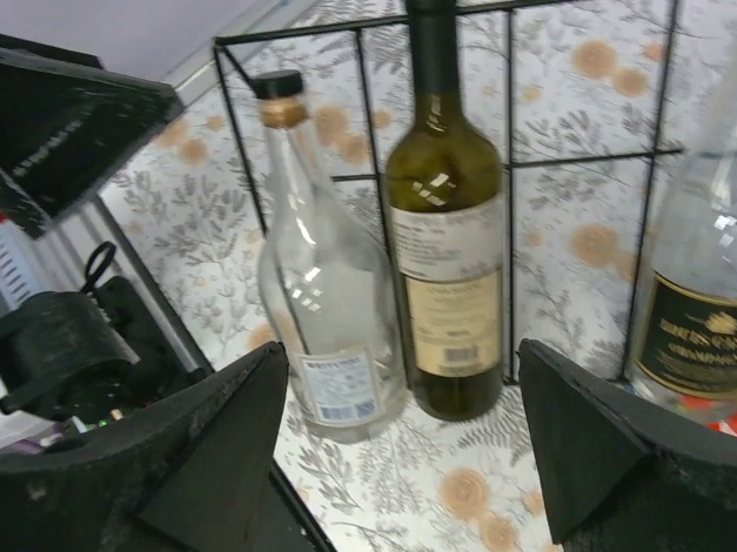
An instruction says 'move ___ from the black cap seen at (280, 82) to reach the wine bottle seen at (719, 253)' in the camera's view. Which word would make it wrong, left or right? left
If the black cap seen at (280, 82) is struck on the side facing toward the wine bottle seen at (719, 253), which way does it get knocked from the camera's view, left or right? left
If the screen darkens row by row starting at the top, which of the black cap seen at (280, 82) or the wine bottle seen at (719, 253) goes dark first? the black cap
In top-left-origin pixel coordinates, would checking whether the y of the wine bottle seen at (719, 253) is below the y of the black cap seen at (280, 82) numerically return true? no
